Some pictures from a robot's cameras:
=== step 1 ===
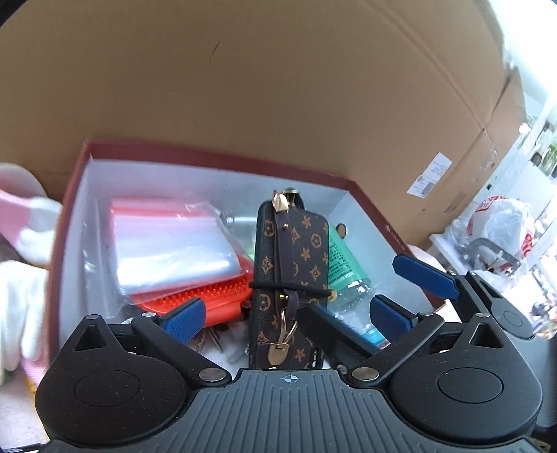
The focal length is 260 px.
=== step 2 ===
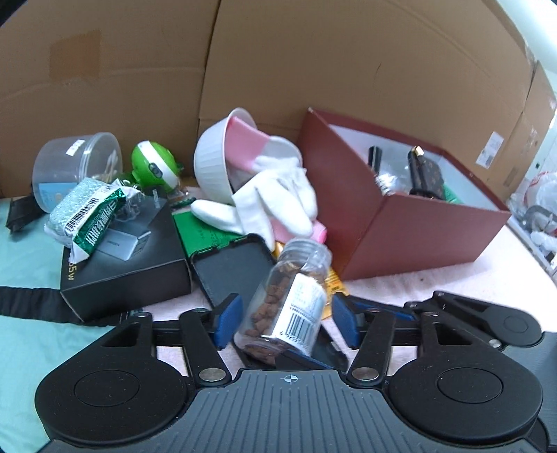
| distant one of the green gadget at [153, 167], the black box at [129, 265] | green gadget |
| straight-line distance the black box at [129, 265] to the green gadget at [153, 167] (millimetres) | 103 |
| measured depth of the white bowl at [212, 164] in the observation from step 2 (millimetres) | 229 |
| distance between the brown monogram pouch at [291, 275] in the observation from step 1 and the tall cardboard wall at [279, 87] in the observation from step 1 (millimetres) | 153 |
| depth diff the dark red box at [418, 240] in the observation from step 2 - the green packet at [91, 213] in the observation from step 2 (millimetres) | 91 |
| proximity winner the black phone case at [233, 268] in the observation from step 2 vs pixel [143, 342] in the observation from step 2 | pixel [143, 342] in the observation from step 2 |
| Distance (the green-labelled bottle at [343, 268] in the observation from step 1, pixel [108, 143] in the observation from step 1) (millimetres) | 239 |
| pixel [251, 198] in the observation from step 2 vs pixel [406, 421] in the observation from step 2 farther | pixel [251, 198] in the observation from step 2 |
